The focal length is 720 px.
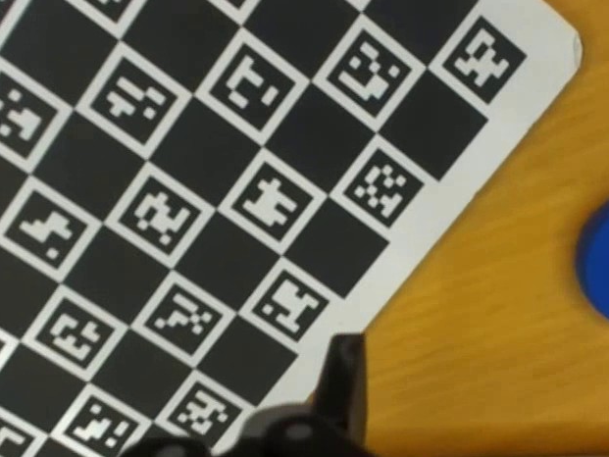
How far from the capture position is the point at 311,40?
0.175 meters

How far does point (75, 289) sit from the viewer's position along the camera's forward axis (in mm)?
197

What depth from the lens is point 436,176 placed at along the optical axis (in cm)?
18.1

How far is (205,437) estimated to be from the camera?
206 millimetres

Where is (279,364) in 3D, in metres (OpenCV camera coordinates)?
(-0.006, 0.037, 0.198)

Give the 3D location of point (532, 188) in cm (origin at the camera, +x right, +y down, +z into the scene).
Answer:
(6.1, -1.1, 18.5)

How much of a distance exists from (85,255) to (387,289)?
0.077m

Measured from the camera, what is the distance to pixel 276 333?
0.196 m

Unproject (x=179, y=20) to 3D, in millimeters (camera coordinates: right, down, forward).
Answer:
(-28, -48, 177)

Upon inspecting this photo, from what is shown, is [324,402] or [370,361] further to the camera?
[370,361]

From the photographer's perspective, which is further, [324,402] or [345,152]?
[345,152]

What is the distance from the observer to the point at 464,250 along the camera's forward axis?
192 mm

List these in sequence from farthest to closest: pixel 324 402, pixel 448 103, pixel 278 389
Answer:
pixel 278 389, pixel 448 103, pixel 324 402

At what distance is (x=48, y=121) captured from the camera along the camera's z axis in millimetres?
186

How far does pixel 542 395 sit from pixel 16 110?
0.156 m

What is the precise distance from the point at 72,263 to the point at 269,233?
0.050 m

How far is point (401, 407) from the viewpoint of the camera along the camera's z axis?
0.670 ft

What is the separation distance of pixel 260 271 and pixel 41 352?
2.44 inches

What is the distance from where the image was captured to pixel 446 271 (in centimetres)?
19.4

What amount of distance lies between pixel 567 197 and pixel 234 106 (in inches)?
3.49

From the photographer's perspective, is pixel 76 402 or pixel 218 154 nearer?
pixel 218 154

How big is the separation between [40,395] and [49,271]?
3.6 cm

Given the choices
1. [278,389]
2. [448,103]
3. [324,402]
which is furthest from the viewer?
[278,389]
